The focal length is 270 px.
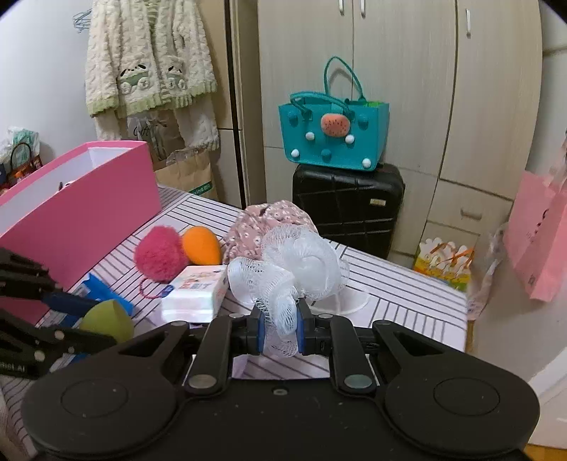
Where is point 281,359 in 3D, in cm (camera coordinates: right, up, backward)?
(0.0, -8.7, -18.7)

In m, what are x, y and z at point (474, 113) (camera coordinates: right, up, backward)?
(0.629, 0.427, -0.601)

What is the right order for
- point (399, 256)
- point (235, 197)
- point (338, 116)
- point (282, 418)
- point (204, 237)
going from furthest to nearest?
point (235, 197)
point (399, 256)
point (338, 116)
point (204, 237)
point (282, 418)

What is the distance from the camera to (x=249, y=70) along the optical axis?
0.98 metres

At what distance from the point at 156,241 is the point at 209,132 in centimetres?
105.3

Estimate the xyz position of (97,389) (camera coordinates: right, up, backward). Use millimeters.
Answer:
(-46, -36, -46)

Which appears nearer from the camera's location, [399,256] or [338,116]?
[338,116]

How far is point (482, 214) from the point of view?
779 millimetres

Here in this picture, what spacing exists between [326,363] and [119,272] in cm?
23.9

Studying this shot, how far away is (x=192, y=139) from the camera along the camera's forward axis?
1.12 metres

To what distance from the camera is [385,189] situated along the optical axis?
0.70 metres

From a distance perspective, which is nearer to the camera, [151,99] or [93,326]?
[93,326]

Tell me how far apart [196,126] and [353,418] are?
1.26m

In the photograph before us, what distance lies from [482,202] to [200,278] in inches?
39.30

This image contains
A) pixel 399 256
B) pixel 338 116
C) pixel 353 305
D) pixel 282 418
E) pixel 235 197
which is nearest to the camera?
pixel 282 418

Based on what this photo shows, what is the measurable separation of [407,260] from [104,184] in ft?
3.63

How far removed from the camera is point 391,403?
49 millimetres

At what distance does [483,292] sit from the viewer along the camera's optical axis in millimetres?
768

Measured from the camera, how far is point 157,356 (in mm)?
69

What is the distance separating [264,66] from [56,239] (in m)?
0.89

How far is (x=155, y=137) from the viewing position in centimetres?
130.8

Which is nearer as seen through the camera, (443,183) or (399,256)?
(443,183)

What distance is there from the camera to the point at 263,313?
0.13 m
